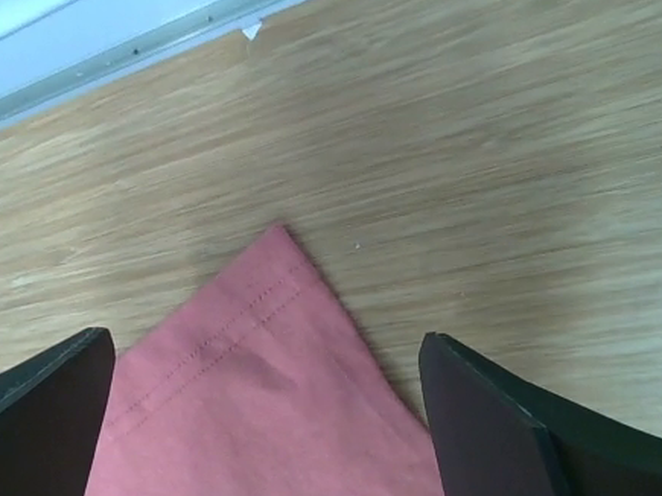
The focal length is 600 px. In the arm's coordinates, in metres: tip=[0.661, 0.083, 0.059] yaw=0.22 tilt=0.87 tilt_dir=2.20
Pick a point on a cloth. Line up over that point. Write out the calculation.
Cloth: pixel (265, 493)
Spot straight below the gripper: (309, 322)
Gap right in the picture ≈ -0.016 m
Gap up in the picture ≈ -0.059 m
Picture right, in the arm's axes = (cos(yaw), sin(yaw)) = (cos(0.22), sin(0.22)) = (0.976, 0.218)
Picture up, in the arm's axes = (-sin(yaw), cos(yaw)) = (-0.218, 0.976)
Move = gap right * picture right + gap up * picture up = -0.016 * (0.976, 0.218) + (-0.059) * (-0.218, 0.976) = (-0.003, -0.061) m
Goal = tip + move = (0.661, 0.083) + (-0.003, -0.061) = (0.658, 0.022) m
Distance to move = sqrt((-0.003)^2 + (-0.061)^2) = 0.061 m
Lined up already (within 0.02 m)? 0.061 >= 0.02, so no
